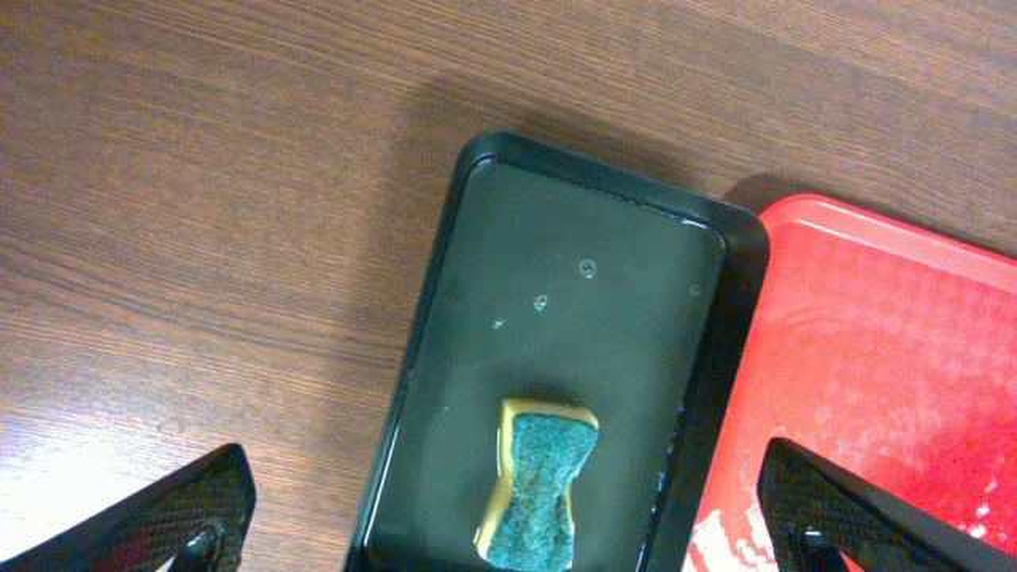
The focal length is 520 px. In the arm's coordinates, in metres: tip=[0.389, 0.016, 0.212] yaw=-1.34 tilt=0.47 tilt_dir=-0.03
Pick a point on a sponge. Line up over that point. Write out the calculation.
Sponge: pixel (525, 541)
Spot straight below the gripper: (460, 342)
Gap right in the picture ≈ 0.037 m
Gap up in the picture ≈ -0.112 m
Picture right, in the arm's axes = (cos(yaw), sin(yaw)) = (cos(-1.34), sin(-1.34)) = (0.229, -0.973)
Picture up, in the arm's axes = (-sin(yaw), cos(yaw)) = (0.973, 0.229)
Move = gap right * picture right + gap up * picture up = 0.037 * (0.229, -0.973) + (-0.112) * (0.973, 0.229) = (-0.101, -0.062) m
Goal = tip + move = (0.389, 0.016) + (-0.101, -0.062) = (0.288, -0.046) m
Distance to move = sqrt((-0.101)^2 + (-0.062)^2) = 0.119 m
Already lined up (within 0.02 m)? 0.119 >= 0.02, so no
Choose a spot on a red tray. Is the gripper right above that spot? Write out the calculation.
Red tray: pixel (877, 374)
Spot straight below the gripper: (460, 342)
Gap right in the picture ≈ 0.288 m
Gap up in the picture ≈ -0.023 m
Picture right, in the arm's axes = (cos(yaw), sin(yaw)) = (cos(-1.34), sin(-1.34)) = (0.229, -0.973)
Picture up, in the arm's axes = (-sin(yaw), cos(yaw)) = (0.973, 0.229)
Move = gap right * picture right + gap up * picture up = 0.288 * (0.229, -0.973) + (-0.023) * (0.973, 0.229) = (0.044, -0.285) m
Goal = tip + move = (0.389, 0.016) + (0.044, -0.285) = (0.433, -0.269) m
Distance to move = sqrt(0.044^2 + (-0.285)^2) = 0.288 m
Lined up (within 0.02 m)? 0.288 >= 0.02, so no
